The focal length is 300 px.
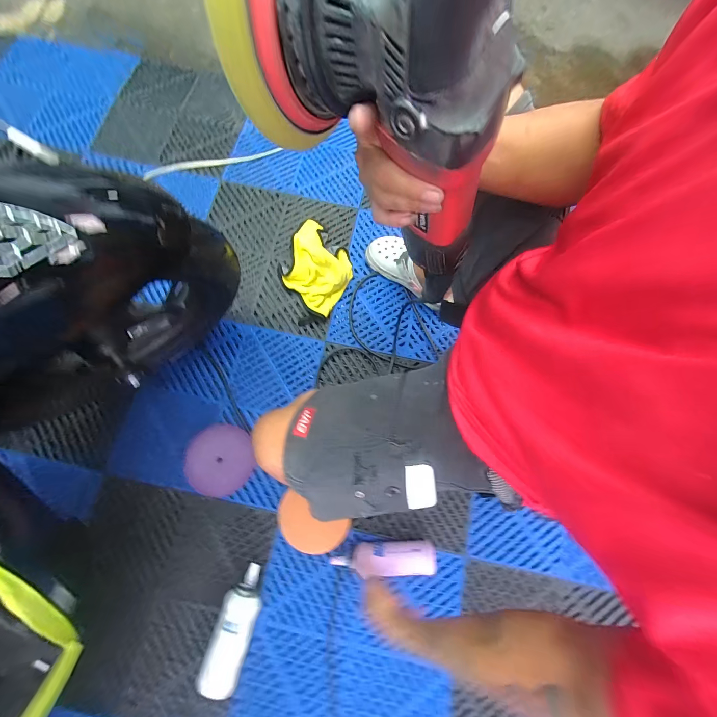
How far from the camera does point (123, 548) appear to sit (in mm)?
621

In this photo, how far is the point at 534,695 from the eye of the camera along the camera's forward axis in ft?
0.902

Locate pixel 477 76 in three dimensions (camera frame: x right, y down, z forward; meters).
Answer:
(0.066, -0.157, 0.168)

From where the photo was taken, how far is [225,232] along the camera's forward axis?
0.841 meters

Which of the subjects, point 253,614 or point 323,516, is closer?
point 323,516

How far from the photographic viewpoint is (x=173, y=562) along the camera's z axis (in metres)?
0.639

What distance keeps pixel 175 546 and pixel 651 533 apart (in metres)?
0.799

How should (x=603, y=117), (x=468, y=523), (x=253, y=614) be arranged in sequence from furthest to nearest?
1. (x=468, y=523)
2. (x=253, y=614)
3. (x=603, y=117)

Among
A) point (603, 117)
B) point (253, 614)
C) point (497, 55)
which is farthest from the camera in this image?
point (253, 614)

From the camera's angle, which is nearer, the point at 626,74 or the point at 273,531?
the point at 273,531

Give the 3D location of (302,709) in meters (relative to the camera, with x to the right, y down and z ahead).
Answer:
(-0.111, 0.695, 0.600)

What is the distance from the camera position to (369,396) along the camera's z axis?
17.62 inches

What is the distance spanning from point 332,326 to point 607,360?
655mm

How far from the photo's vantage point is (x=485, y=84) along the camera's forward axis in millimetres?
172

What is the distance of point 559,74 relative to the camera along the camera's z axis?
1.050m

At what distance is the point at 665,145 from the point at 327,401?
0.405 m

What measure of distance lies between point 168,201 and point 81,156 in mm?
861

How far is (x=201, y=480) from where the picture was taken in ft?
2.179

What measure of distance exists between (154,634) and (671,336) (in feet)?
3.056

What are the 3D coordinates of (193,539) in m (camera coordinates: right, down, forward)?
(-0.359, 0.392, 0.656)

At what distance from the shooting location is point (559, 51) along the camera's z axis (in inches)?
44.09

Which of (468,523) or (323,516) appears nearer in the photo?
(323,516)

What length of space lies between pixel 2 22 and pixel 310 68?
165.9cm
